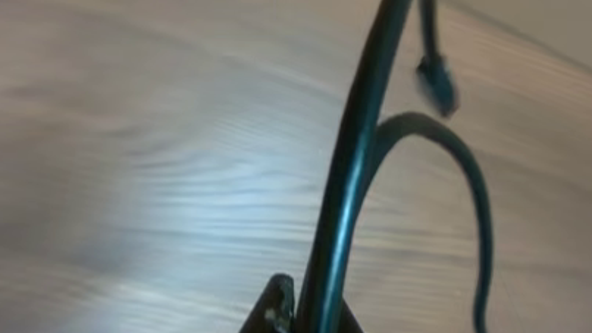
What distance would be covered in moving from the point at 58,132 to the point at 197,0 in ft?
0.551

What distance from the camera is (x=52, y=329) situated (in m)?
0.371

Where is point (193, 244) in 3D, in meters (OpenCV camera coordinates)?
(-0.087, 0.065, 0.413)

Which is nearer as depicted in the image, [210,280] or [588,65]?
[210,280]

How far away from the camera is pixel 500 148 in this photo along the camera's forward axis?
0.541 m

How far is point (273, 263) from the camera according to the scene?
0.436m

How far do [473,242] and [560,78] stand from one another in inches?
9.95

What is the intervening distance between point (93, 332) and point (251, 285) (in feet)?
0.423

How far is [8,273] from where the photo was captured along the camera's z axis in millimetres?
364

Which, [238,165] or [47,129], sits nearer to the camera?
[47,129]

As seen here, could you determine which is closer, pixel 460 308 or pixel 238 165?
pixel 238 165

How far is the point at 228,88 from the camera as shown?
1.433 ft

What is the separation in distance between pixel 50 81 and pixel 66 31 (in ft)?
0.147

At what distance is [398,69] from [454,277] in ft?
0.744

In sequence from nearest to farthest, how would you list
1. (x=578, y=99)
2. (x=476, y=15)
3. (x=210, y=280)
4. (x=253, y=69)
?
(x=210, y=280) < (x=253, y=69) < (x=476, y=15) < (x=578, y=99)

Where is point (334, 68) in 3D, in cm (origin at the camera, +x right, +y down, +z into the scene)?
(3.9, -10.0, 47.7)

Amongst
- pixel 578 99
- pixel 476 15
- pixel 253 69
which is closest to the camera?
pixel 253 69

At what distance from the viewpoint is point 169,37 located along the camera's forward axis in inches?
16.64

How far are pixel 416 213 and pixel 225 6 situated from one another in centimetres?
28.0

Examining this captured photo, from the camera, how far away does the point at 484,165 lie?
53.1 cm

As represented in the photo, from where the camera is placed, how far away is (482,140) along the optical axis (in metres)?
0.533

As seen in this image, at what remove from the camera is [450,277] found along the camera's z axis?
499 millimetres

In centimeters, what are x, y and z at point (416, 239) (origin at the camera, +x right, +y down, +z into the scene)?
(12.3, 7.4, 49.0)
